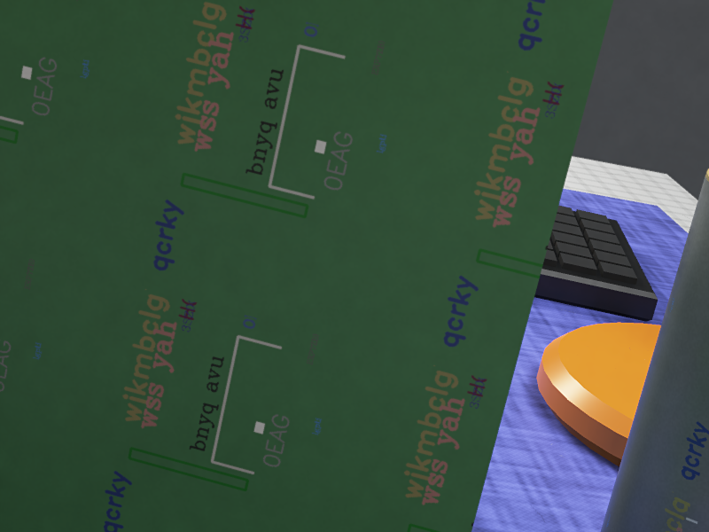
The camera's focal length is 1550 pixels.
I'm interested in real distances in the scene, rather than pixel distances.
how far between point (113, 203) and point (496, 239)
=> The actual distance between point (113, 203) and point (496, 239) is close to 2.7 inches.
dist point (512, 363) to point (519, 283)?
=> In the real scene, point (512, 363) and point (519, 283) are separated by 0.6 inches, point to point.
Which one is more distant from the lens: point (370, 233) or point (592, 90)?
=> Ranking point (370, 233) and point (592, 90) by depth, the farther comes out as point (592, 90).
